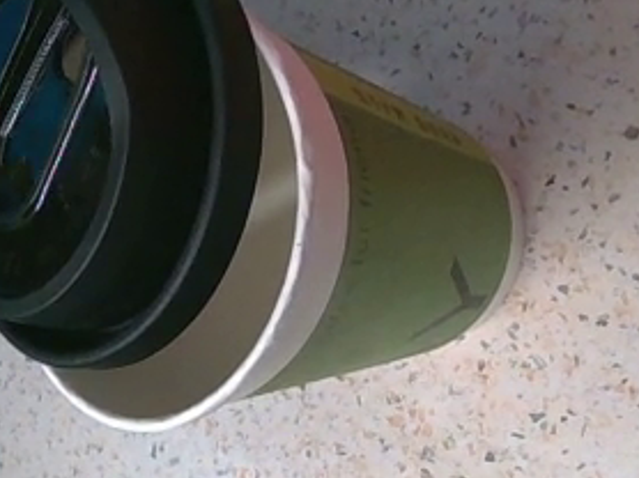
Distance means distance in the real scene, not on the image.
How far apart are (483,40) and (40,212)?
0.142 m

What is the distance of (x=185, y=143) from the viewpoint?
149 mm

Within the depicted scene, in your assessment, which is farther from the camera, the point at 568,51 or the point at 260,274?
the point at 568,51

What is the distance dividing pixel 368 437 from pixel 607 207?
3.75 inches

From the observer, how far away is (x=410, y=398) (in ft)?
0.858

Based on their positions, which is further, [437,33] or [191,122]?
[437,33]

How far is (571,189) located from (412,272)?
0.205ft

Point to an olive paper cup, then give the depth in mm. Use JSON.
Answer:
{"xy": [391, 260], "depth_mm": 187}

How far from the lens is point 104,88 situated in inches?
5.77

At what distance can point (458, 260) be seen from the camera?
0.212 meters

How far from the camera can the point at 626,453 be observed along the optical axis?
224 mm

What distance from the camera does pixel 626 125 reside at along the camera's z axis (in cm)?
22.9

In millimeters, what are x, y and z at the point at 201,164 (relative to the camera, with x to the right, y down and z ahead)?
(-20, -12, 150)

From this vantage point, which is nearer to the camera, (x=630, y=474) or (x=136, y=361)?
(x=136, y=361)

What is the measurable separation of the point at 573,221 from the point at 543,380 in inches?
1.62

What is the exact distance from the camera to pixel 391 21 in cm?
27.3

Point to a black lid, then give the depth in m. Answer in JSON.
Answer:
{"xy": [86, 145], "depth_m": 0.156}

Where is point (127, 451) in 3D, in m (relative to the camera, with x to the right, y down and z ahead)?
(-0.073, 0.081, 0.336)

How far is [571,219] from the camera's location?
0.236 meters
